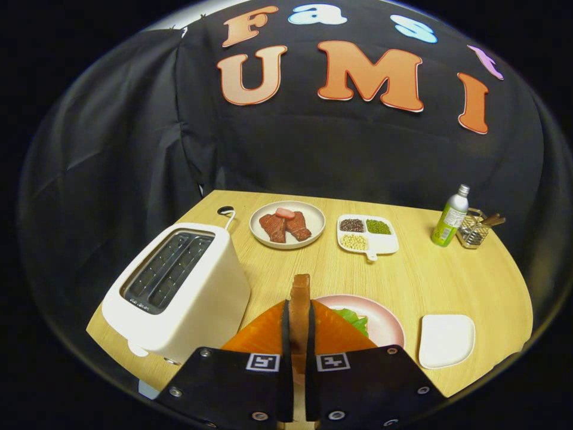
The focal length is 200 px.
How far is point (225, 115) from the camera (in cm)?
67.4
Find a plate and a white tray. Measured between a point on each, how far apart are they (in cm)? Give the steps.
Plate: pixel (311, 212), depth ≈ 56.1 cm
White tray: pixel (382, 242), depth ≈ 45.1 cm
Difference in the image plane ≈ 19.4 cm
Depth difference = 56.1 − 45.1 = 11.0 cm
Straight-line distance = √(difference in the image plane² + depth difference²) = √(19.4² + 11.0²) = 22.3 cm
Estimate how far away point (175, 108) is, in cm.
60.5
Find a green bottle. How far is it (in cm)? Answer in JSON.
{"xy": [457, 205], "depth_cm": 36.7}
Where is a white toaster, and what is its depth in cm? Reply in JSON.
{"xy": [176, 299], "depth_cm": 14.5}
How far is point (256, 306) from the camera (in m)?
0.308
